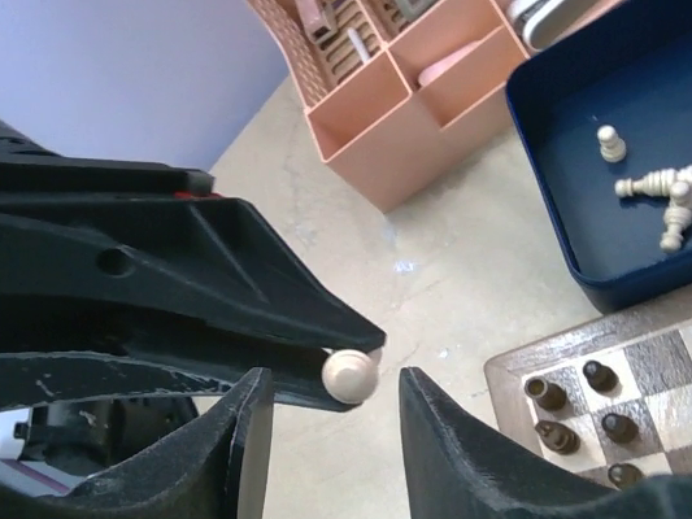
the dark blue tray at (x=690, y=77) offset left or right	9 in right.
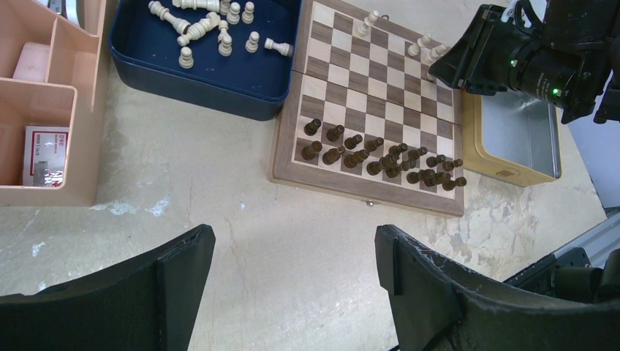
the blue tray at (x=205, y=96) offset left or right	5 in left.
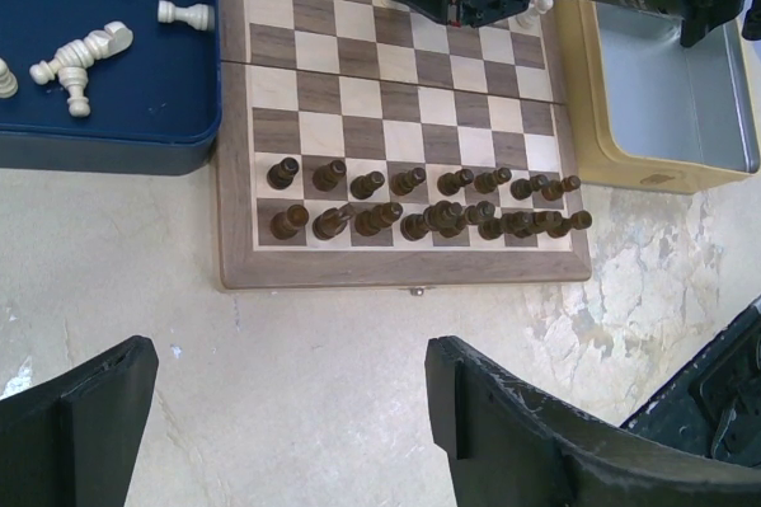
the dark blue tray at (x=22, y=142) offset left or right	6 in left.
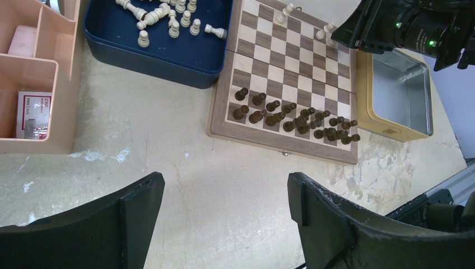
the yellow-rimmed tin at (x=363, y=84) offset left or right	10 in right.
